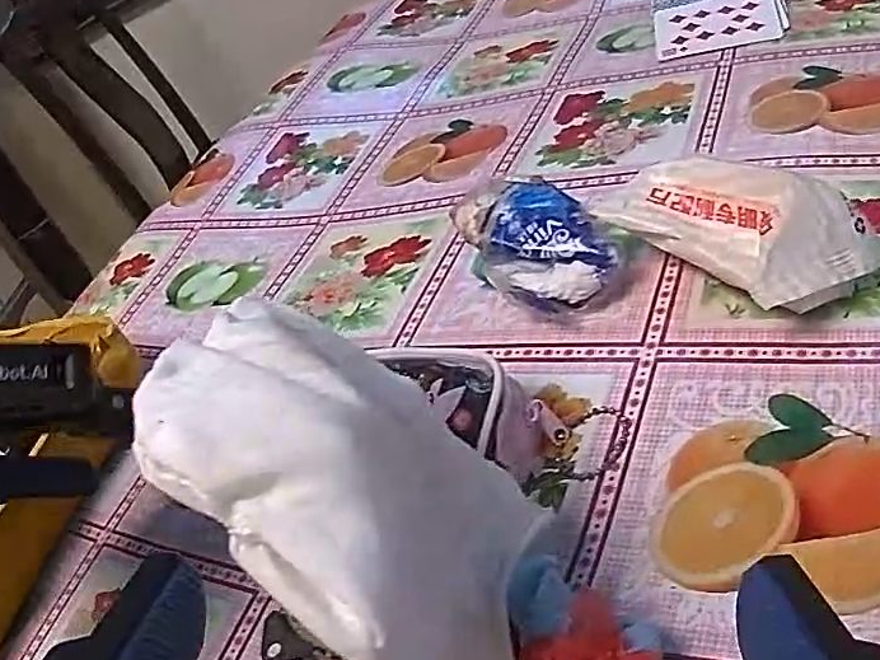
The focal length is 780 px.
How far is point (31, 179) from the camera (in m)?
1.817
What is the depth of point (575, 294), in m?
0.323
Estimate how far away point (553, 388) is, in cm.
31.0
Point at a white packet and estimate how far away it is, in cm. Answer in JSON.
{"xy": [773, 233], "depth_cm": 26.3}
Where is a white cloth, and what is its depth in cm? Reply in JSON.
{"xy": [350, 502], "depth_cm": 16.6}
